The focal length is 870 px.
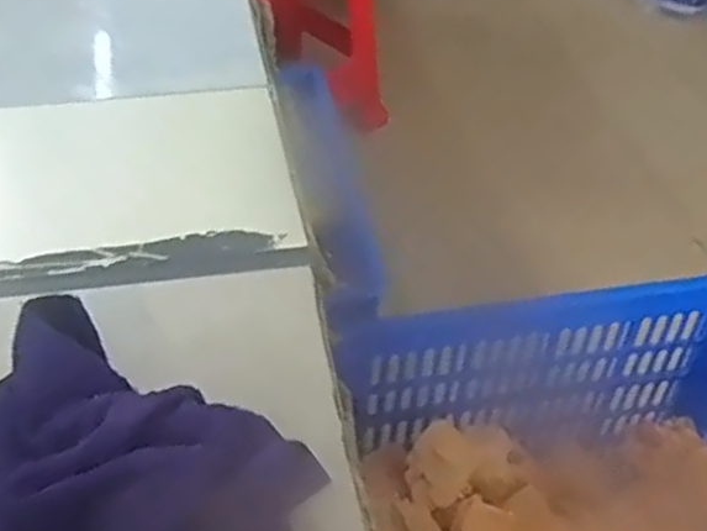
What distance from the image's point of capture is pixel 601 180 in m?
1.841

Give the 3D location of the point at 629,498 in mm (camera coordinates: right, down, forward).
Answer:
(307, 258, 985)

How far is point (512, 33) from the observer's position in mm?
2208

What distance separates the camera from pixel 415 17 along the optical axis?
248.1 cm

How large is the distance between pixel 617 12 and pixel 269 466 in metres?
2.039

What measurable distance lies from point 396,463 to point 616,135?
1.155 meters

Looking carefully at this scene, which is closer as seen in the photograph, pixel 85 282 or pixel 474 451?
pixel 85 282

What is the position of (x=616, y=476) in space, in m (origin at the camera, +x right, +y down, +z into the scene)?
(0.305, 0.244, 1.028)

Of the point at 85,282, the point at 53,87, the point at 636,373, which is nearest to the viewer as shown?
the point at 85,282

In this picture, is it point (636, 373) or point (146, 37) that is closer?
point (146, 37)

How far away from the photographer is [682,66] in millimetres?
1933

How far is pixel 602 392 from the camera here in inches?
40.83

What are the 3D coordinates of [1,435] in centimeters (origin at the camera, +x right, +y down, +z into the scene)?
(-12.6, 6.1, 31.3)

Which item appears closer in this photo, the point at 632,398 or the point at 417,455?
the point at 417,455

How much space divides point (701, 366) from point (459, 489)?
1.110 ft

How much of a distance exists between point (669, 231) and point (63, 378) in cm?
164.5

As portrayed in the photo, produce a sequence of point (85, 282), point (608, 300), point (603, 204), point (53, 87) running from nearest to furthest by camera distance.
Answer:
1. point (85, 282)
2. point (53, 87)
3. point (608, 300)
4. point (603, 204)

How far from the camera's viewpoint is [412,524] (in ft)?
2.976

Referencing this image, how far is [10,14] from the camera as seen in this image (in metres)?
0.584

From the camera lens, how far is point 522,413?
104.0 cm

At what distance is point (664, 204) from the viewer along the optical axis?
1809mm

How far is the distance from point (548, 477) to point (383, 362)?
0.841ft

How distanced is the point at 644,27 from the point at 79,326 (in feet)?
6.441
